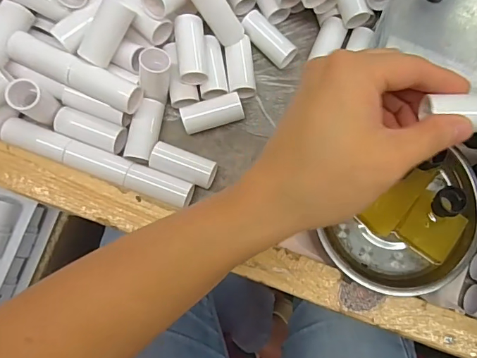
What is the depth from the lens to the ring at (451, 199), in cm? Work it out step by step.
Edge pixels: (431, 202), (466, 202)
Actual size across the line of sight ≈ 2.7 cm
Size in the image = 466 - 431 = 35 px
Focal length ≈ 420 px
Depth = focal length × actual size / size in the image = 420 × 2.7 / 35 = 32.4 cm
